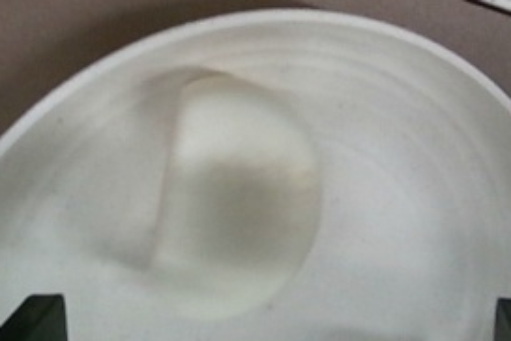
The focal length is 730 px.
**Depth estimate for the bun, please. I need it in inches. No need to be exact. Return JSON.**
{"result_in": 8}

**How long is the bun (inches)? No need to be exact. Return JSON.**
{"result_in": 3}

**Find the true width of the bun. I need it in inches. No need to be exact. Return JSON.**
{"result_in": 2}

